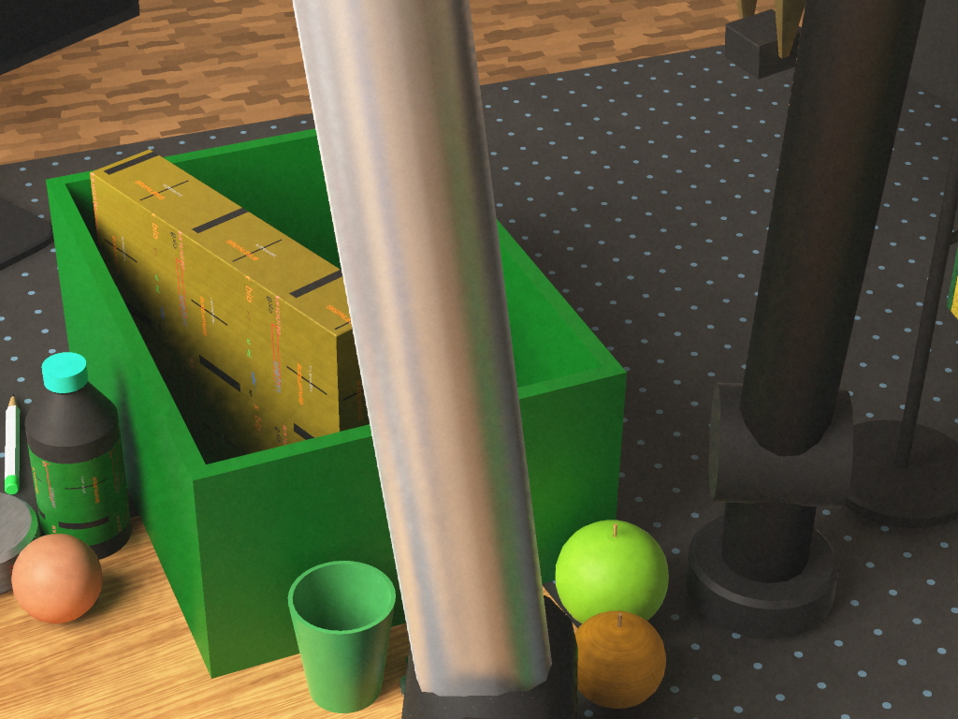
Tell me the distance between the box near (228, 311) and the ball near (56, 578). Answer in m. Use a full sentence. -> Taking depth into account, the box near (228, 311) and the ball near (56, 578) are 0.22 metres apart.
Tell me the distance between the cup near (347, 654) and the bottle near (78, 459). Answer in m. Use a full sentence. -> Taking depth into account, the cup near (347, 654) and the bottle near (78, 459) are 0.25 metres apart.
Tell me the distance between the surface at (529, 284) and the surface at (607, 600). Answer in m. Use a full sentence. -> Taking depth into account, the surface at (529, 284) and the surface at (607, 600) are 0.24 metres apart.
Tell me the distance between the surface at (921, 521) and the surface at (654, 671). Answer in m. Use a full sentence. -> Taking depth into account, the surface at (921, 521) and the surface at (654, 671) are 0.29 metres apart.
